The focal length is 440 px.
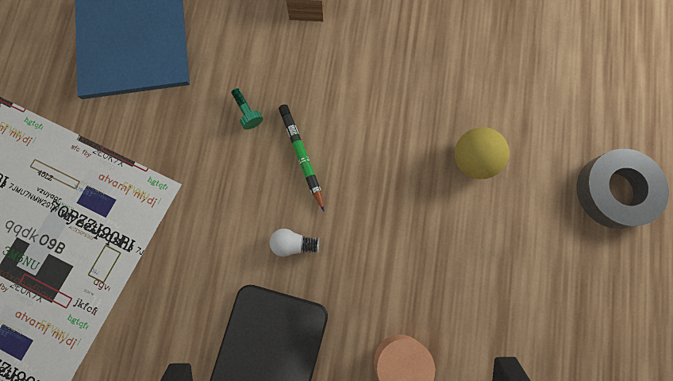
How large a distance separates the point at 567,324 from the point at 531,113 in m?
0.181

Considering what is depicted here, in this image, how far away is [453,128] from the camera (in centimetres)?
38.9

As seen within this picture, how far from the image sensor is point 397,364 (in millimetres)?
321

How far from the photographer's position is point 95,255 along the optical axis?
0.366m

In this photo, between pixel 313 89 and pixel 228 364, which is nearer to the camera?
pixel 228 364

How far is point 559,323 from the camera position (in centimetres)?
35.5

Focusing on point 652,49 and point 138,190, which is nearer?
point 138,190

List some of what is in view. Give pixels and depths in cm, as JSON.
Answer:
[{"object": "tile", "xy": [129, 46], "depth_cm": 39.8}, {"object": "ball", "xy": [482, 153], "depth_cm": 34.2}, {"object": "cylinder", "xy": [403, 360], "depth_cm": 32.2}, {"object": "pen", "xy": [301, 154], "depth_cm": 37.5}, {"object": "bolt", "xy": [249, 116], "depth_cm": 37.2}, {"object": "bulb", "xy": [292, 243], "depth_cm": 34.8}]

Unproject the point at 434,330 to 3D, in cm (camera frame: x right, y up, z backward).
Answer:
(7.9, -11.3, -35.4)

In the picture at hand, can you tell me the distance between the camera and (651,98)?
1.296 ft

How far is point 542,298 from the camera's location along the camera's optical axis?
35.9cm

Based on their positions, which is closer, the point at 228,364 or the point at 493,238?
the point at 228,364

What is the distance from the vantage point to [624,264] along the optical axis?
1.196 ft

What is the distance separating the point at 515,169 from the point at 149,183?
317 mm

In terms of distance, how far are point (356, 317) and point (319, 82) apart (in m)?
0.209

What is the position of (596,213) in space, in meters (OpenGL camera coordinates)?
(0.215, -0.019, -0.362)

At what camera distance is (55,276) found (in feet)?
1.188

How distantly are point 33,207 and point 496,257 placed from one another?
0.394m
